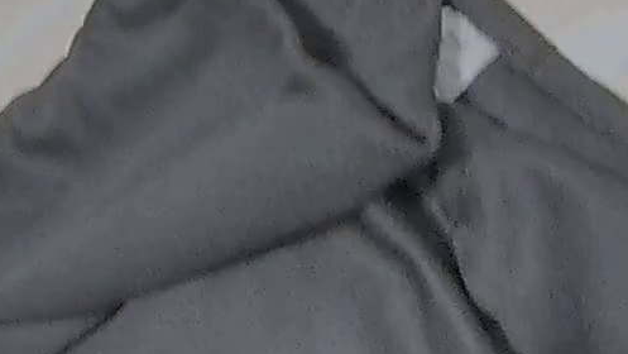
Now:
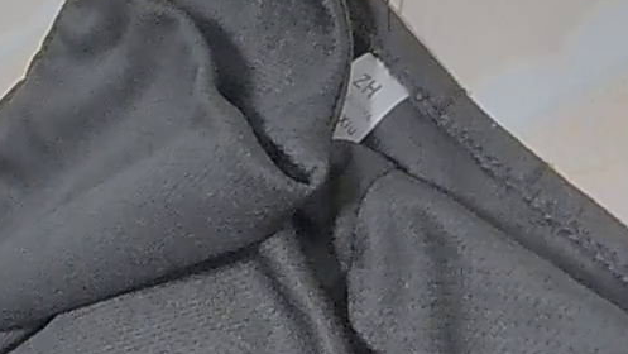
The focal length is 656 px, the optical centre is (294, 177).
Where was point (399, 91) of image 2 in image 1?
[488, 48]
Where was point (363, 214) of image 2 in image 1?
[469, 173]
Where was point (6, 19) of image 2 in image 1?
out of view
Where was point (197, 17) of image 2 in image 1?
out of view
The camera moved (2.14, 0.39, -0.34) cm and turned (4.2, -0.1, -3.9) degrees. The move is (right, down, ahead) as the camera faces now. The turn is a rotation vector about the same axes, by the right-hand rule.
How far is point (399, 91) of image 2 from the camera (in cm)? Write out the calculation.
Same point in image 1: (488, 48)
Lens distortion: too large to triangulate
Estimated depth ≈ 15.2 cm
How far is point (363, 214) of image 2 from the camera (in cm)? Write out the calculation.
Same point in image 1: (469, 173)
Lens distortion: small
With the camera's turn undone = (469, 173) rotated by (-4.2, 0.1, 3.9) degrees = (469, 233)
Shift in x = 469 - 363 = 106 px
Pixels from centre = 469 - 294 = 175 px
Depth = (focal length × move right - pixels from centre × move ahead) / shift = (656 × 2.14 - 175 × (-0.34)) / 106 = (1403.84 - (-59.5)) / 106 = 1463.34 / 106 = 13.8 cm
